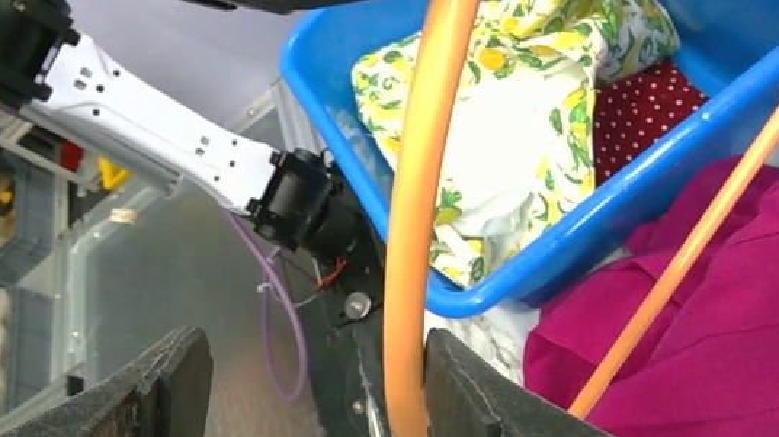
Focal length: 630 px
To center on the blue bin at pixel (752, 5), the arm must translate right.
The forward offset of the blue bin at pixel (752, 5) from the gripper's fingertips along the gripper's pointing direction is 12.2 inches.
